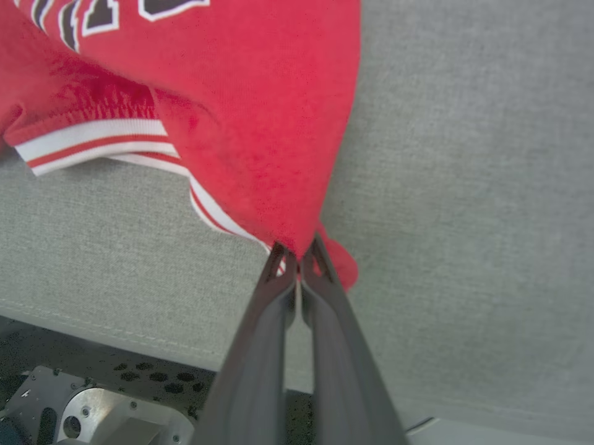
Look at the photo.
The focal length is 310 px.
Input: Give the depth of the surface at (531, 411) relative to the camera. No need to be exact. Tell me briefly.
Output: The depth is 160 millimetres.
Input: Is the surface at (453, 332) or is the surface at (86, 114) the farther one from the camera? Tell me briefly.
Output: The surface at (453, 332), I'd say.
Input: What's the z-distance of the surface at (583, 96) from the camera? No need to be exact. Tell me briefly.
Output: 143 millimetres from the camera.
Input: Using depth, how far is the surface at (86, 114) from the surface at (487, 261)? No need to be exact. Tell me briefly.
Output: Roughly 204 millimetres in a straight line.
Input: what is distance of the surface at (120, 122) to the camera
No need to be exact. Tell me briefly.
Output: It's 139 millimetres away.
Input: Depth estimate for the surface at (487, 261), please. No need to be exact. Tell me briefly.
Output: The camera is 150 millimetres from the surface at (487, 261).
Input: Find the distance between the surface at (528, 91) and the camera. No need to be exact. Tell me briefly.
Output: I'd estimate 144 millimetres.
Input: Kindly provide the distance between the surface at (583, 96) and the surface at (453, 332). No need to be exact. Tell me briefly.
Output: Roughly 135 millimetres.
